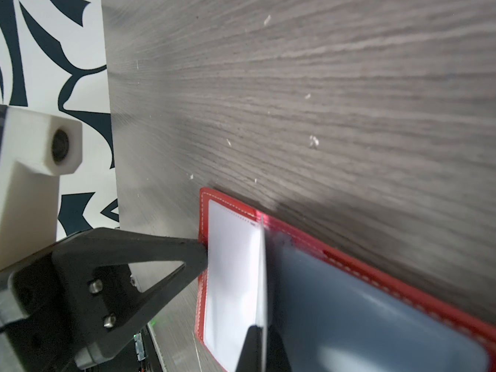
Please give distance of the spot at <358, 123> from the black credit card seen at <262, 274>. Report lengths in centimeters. About 7.0 cm.
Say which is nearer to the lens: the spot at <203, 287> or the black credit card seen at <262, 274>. The black credit card seen at <262, 274>.
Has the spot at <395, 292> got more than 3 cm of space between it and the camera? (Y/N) Y.
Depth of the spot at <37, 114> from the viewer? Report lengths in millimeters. About 136 mm.
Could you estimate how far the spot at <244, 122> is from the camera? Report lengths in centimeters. About 12.2 cm.
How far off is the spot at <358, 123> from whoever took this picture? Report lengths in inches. About 2.8 in.
